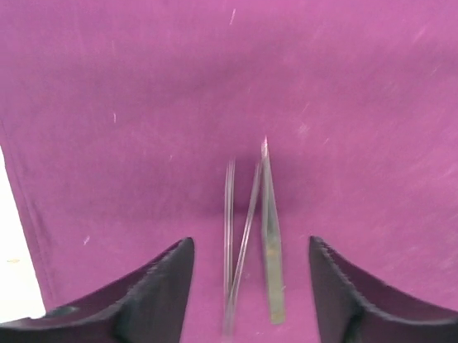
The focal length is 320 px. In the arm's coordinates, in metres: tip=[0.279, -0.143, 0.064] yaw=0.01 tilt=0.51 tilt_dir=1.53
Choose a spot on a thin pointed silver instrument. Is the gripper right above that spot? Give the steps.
Thin pointed silver instrument: pixel (270, 223)
Where the gripper would land: (252, 202)
Gap right in the image ≈ 0.011 m
Gap up in the image ≈ -0.014 m
Image right, in the arm's axes = (cos(yaw), sin(yaw)) = (cos(0.01), sin(0.01)) = (1.000, 0.010)
Image up, in the arm's axes = (-sin(yaw), cos(yaw)) = (-0.010, 1.000)
Move = gap right × image right + gap up × image up = 0.011 × (1.000, 0.010) + (-0.014) × (-0.010, 1.000) = (0.011, -0.014) m
Target = tip + move = (0.279, -0.143) + (0.011, -0.014) = (0.290, -0.157) m
Length of the move = √(0.011² + (-0.014)²) = 0.018 m
Lined up (within 0.02 m)? 0.018 < 0.02, so yes
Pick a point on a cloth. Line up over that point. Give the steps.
Cloth: pixel (386, 95)
Where the gripper would land: (252, 202)
Gap right in the image ≈ 0.074 m
Gap up in the image ≈ 0.062 m
Image right, in the arm's axes = (cos(yaw), sin(yaw)) = (cos(0.01), sin(0.01)) = (1.000, 0.010)
Image up, in the arm's axes = (-sin(yaw), cos(yaw)) = (-0.010, 1.000)
Move = gap right × image right + gap up × image up = 0.074 × (1.000, 0.010) + 0.062 × (-0.010, 1.000) = (0.073, 0.063) m
Target = tip + move = (0.279, -0.143) + (0.073, 0.063) = (0.352, -0.080) m
Length of the move = √(0.073² + 0.063²) = 0.096 m
Lined up already (within 0.02 m)? 0.096 ≥ 0.02, so no
